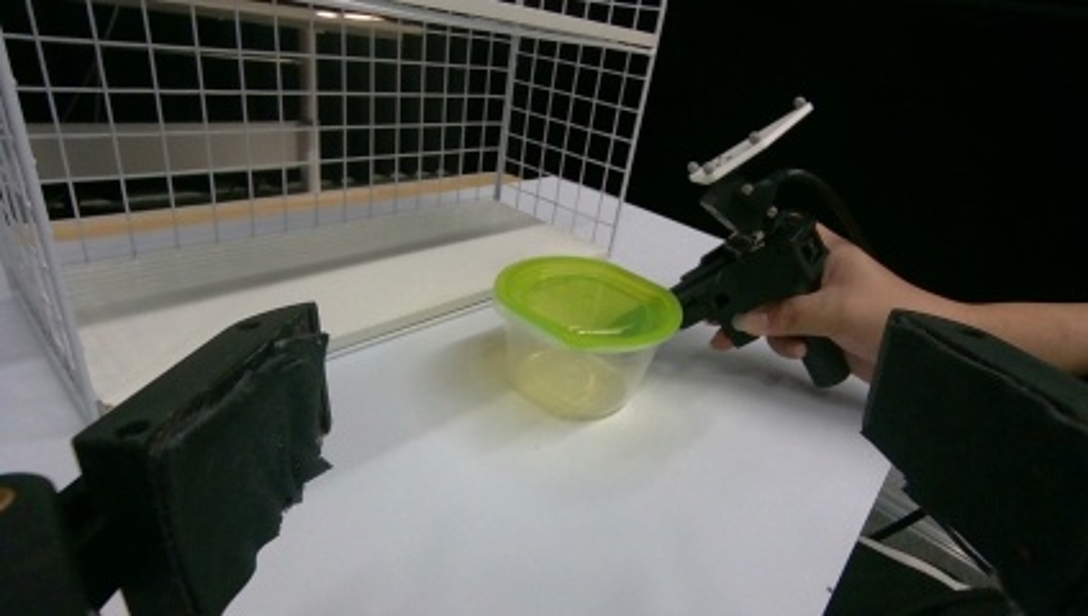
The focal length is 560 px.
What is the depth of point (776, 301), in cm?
33.8
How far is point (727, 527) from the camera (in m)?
0.26
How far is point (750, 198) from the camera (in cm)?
31.9
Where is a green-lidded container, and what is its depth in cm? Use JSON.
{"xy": [591, 316], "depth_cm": 35.9}
